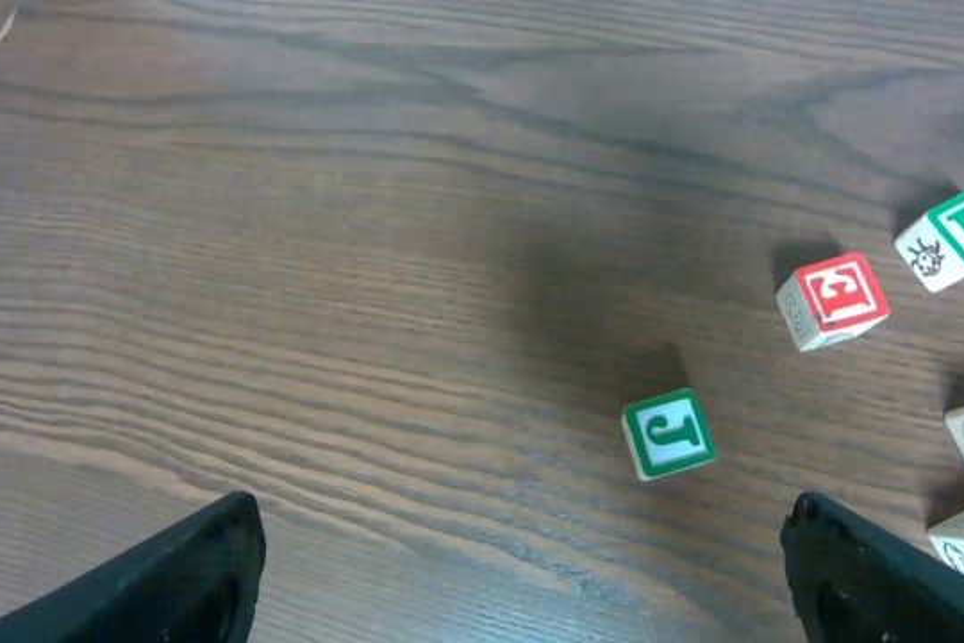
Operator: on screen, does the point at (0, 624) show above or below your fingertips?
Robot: below
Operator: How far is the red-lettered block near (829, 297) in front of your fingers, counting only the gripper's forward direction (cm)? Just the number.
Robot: 15.1
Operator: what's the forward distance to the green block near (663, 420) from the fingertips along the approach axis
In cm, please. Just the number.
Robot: 12.3
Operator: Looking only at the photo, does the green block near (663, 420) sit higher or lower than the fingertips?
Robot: higher
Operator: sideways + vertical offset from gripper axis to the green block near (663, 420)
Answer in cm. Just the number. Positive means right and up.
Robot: (6.0, -6.7)
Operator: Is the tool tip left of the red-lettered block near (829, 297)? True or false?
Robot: true
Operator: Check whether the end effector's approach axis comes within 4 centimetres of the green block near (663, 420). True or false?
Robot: false
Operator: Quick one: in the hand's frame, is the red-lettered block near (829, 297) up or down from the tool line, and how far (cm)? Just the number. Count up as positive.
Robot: -2.4
